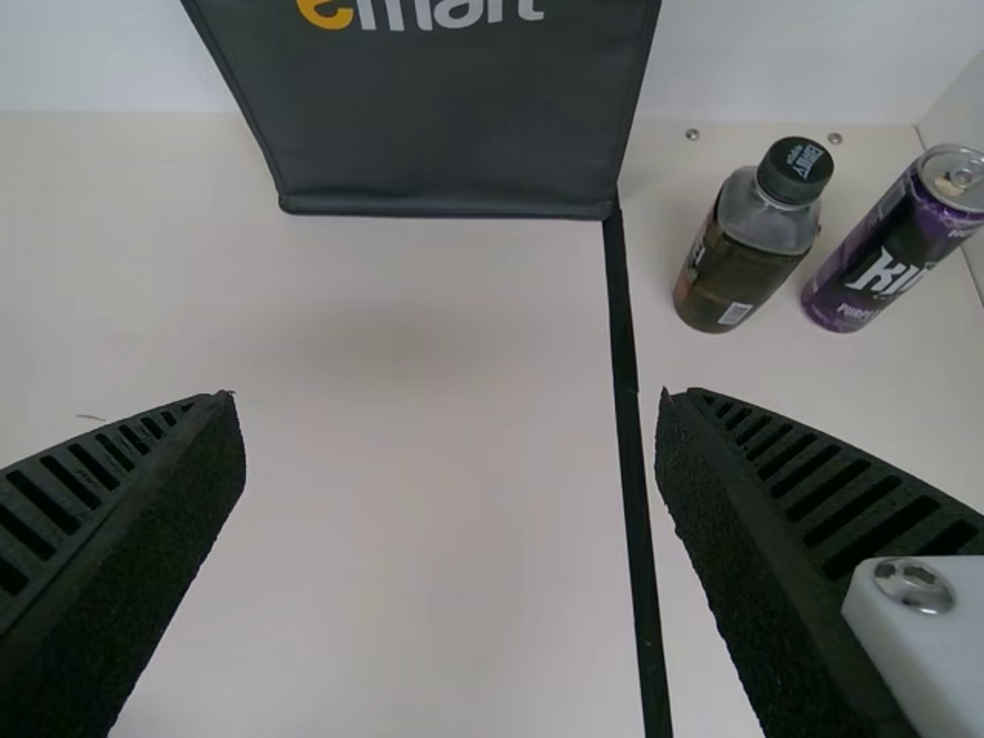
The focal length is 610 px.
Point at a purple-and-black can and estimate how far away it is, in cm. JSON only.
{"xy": [930, 211], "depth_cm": 36.8}
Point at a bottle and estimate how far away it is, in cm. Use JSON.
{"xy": [760, 229], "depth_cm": 38.2}
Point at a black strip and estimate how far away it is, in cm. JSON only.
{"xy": [654, 684], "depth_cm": 38.6}
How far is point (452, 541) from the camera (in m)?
0.42
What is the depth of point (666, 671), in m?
0.39
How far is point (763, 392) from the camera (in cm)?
47.4
